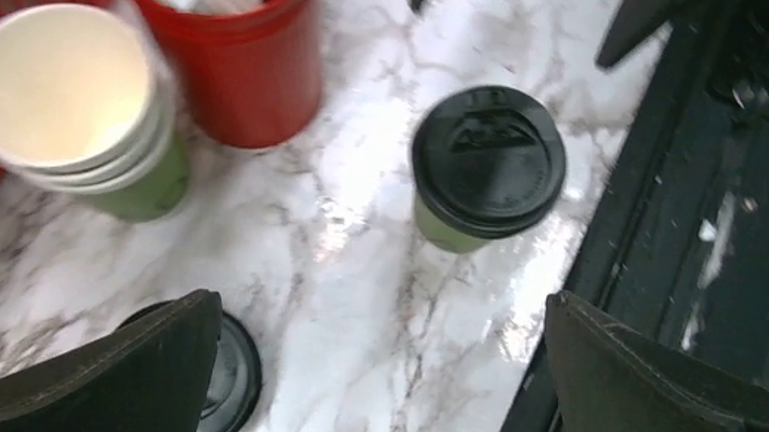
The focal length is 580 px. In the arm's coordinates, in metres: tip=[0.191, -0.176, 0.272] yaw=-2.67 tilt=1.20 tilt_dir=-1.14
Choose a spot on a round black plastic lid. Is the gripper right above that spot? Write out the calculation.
Round black plastic lid: at (235, 384)
Where the gripper would land: (359, 381)
Offset right in the picture ≈ -0.075 m
Offset up in the picture ≈ -0.004 m
Picture right, in the arm's axes = (cos(yaw), sin(yaw)) = (cos(-2.67), sin(-2.67)) = (-0.891, -0.454)
Picture up, in the arm's axes = (-sin(yaw), cos(yaw)) = (0.454, -0.891)
Move = offset right × picture right + offset up × picture up = -0.075 × (-0.891, -0.454) + (-0.004) × (0.454, -0.891) = (0.065, 0.038) m
Goal = tip + move = (0.191, -0.176) + (0.065, 0.038) = (0.256, -0.138) m
Distance to move = √(0.065² + 0.038²) = 0.075 m
Lined up (within 0.02 m)? 0.075 ≥ 0.02, so no
